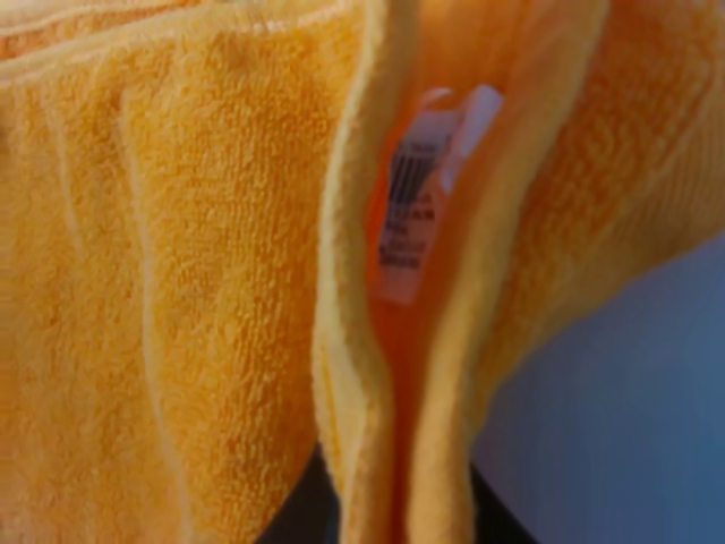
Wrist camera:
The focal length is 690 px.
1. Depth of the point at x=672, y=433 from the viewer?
0.107 m
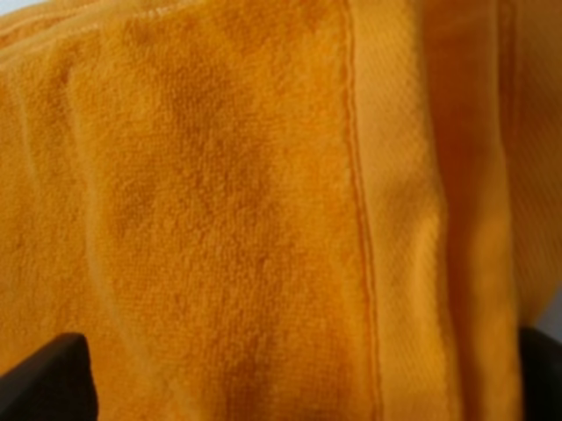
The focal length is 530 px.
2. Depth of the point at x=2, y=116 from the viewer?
0.196 m
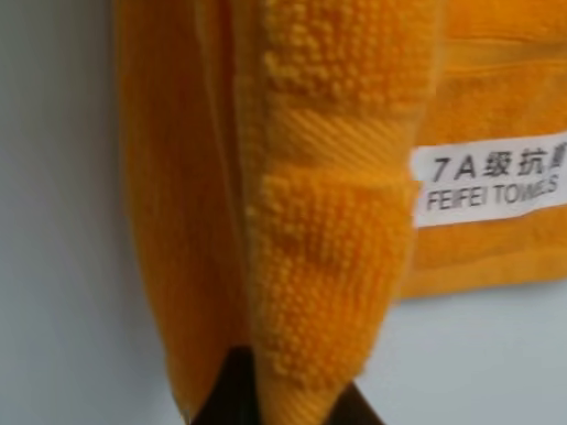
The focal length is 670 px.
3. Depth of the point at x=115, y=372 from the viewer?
0.230 m
